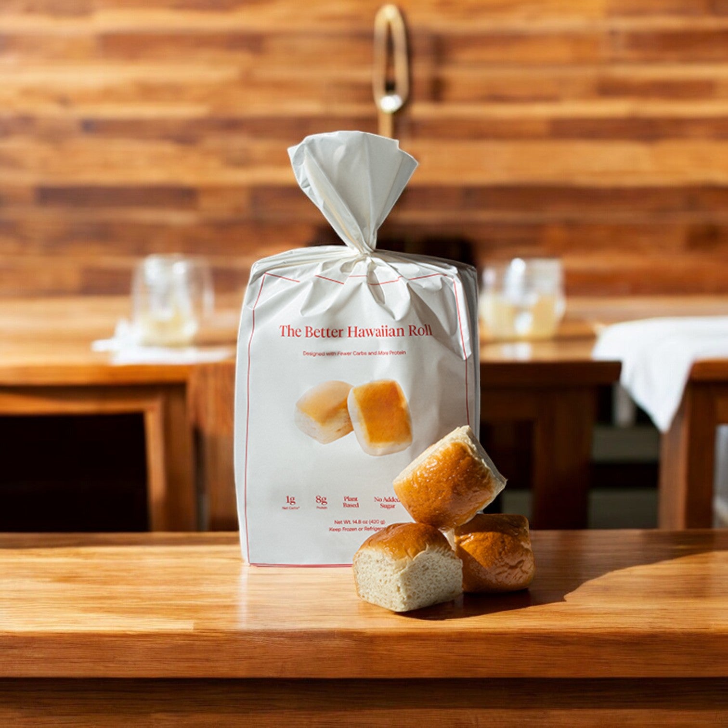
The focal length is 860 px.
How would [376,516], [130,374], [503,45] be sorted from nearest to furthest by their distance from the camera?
[376,516] < [130,374] < [503,45]

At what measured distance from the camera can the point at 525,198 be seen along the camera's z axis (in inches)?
101

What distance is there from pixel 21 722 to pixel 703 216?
2424 millimetres

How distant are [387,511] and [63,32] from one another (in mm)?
2226

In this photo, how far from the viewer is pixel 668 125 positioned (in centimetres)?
253

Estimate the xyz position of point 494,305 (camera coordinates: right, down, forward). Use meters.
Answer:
(0.24, -0.11, 1.55)

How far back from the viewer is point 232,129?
252 centimetres

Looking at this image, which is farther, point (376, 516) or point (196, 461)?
point (196, 461)

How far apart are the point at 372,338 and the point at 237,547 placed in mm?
254

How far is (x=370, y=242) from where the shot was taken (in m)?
0.75

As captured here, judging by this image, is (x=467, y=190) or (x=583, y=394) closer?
(x=583, y=394)

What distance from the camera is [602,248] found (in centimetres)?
258

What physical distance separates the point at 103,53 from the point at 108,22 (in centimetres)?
9

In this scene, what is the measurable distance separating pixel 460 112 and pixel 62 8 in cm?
118

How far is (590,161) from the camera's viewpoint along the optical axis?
2.53 metres

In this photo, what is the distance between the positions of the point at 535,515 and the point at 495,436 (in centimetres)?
122

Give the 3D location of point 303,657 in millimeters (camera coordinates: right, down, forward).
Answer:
(-44, 214, 624)

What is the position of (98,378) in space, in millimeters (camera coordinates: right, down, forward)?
(-395, 21, 1278)

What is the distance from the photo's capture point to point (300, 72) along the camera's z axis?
250 cm

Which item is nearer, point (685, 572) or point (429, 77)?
point (685, 572)

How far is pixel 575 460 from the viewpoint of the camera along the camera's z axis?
1272 mm

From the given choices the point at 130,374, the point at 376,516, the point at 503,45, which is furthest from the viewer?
the point at 503,45

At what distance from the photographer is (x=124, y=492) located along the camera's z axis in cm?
238
